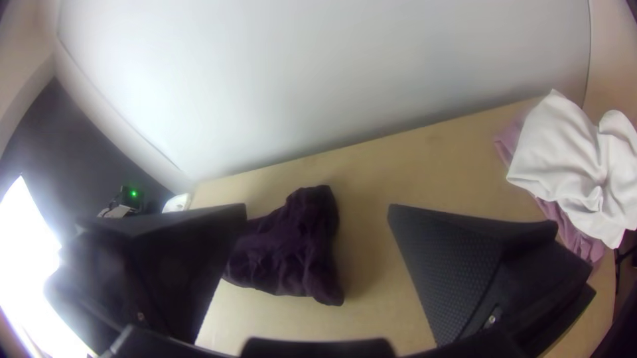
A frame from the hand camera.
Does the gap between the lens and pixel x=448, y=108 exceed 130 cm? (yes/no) no
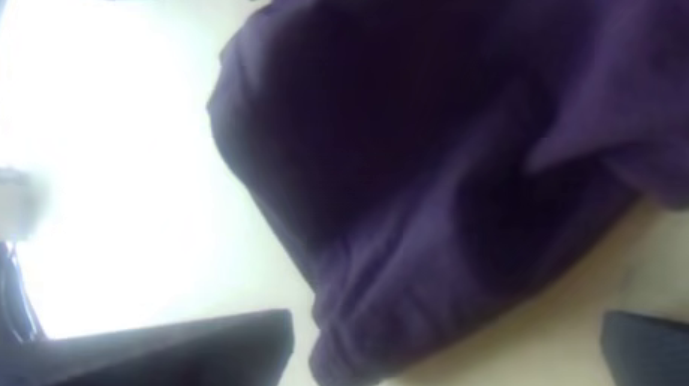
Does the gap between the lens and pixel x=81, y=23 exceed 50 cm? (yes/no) no
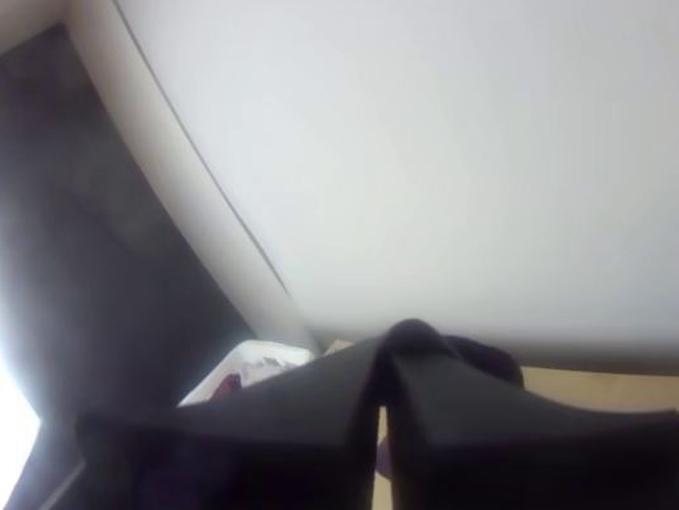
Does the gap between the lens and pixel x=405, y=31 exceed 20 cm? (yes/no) yes
